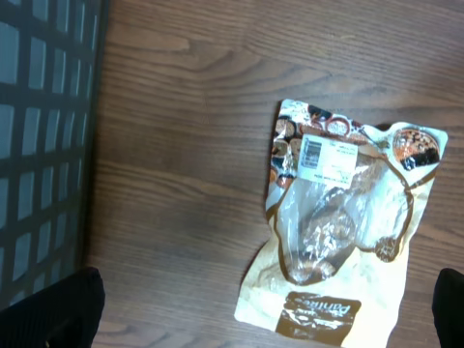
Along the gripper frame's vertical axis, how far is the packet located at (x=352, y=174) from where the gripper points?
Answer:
Shift 5.1 cm down.
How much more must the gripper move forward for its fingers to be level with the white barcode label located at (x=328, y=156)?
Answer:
Roughly 19.0 cm.
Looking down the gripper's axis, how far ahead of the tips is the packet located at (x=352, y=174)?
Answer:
18.4 cm along the approach axis.
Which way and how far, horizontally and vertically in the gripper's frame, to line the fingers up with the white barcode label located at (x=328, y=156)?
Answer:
Move 5.7 cm right and 3.6 cm down.
